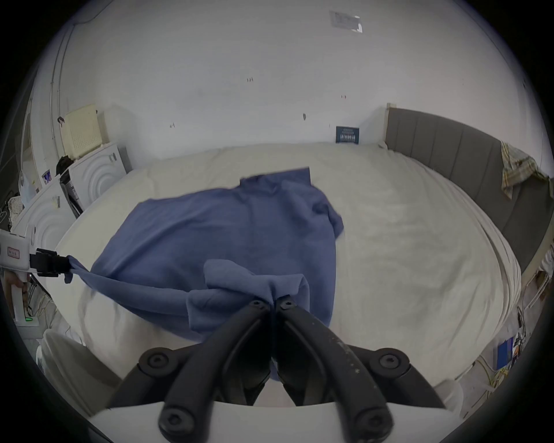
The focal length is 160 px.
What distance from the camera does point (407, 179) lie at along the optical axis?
466mm

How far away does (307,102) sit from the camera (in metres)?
0.873

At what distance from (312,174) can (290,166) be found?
106 mm

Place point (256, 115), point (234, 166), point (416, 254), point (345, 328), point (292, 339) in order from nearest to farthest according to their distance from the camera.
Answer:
1. point (292, 339)
2. point (345, 328)
3. point (416, 254)
4. point (234, 166)
5. point (256, 115)

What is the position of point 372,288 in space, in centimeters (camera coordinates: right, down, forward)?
(14.9, 10.3, 21.5)

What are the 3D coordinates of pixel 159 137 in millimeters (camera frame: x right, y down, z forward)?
(-958, -685, 987)

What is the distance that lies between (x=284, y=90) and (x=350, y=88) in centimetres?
44.0

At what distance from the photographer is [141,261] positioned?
0.878 ft

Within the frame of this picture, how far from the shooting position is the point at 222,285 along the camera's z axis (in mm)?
111

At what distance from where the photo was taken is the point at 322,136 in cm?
100.8

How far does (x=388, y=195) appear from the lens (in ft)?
1.305

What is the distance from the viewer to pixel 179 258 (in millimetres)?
277

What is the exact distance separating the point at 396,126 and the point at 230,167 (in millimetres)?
998

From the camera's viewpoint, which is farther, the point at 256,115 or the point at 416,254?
the point at 256,115

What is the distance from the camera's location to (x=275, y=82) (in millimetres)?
792

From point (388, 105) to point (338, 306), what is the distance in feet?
4.155

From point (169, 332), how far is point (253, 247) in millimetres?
206

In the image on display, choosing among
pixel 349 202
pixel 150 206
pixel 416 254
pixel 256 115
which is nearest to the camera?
pixel 416 254

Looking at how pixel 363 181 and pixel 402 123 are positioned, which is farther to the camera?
pixel 402 123

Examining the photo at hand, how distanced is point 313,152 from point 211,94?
0.817 meters

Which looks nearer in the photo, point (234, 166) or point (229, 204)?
point (229, 204)

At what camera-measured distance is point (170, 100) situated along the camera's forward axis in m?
0.813

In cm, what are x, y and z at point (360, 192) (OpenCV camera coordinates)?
(23.7, -8.4, 42.1)
